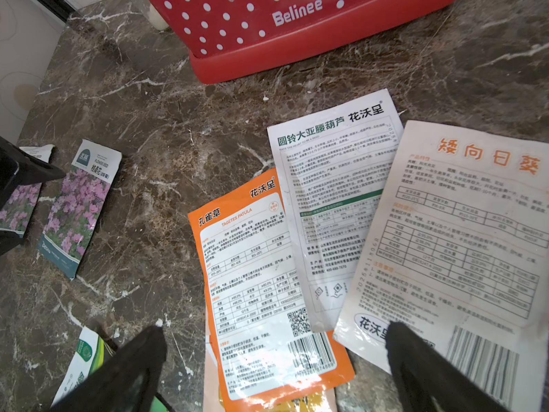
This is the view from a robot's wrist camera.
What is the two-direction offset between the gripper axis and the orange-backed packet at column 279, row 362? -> 0.3 cm right and 9.3 cm down.
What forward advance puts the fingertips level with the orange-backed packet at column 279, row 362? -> 4.6 cm.
